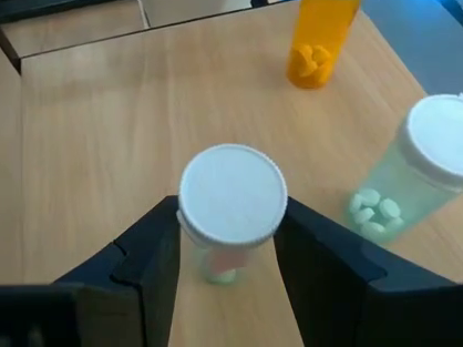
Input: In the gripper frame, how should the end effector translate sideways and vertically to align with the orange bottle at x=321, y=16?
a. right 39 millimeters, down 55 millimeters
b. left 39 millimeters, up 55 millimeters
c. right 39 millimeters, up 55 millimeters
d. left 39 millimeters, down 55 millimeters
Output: c.
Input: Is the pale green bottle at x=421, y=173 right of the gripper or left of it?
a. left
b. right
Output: b.
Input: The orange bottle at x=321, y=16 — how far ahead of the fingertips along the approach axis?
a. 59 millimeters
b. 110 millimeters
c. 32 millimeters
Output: a.
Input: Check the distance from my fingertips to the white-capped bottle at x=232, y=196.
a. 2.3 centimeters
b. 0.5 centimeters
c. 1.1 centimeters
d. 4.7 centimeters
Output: a.
